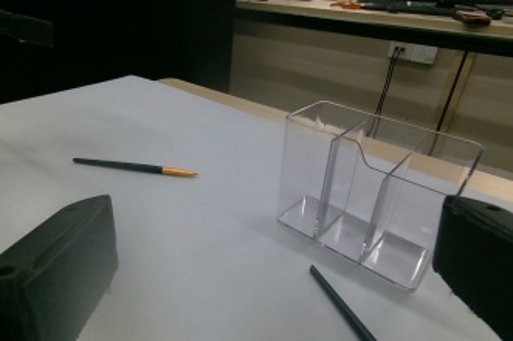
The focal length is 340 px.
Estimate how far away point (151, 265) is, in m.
0.259
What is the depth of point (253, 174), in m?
0.380
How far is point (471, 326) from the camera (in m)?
0.221
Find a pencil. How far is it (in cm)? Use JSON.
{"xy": [137, 166], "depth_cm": 37.4}
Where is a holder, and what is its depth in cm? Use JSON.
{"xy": [355, 205], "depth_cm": 24.4}
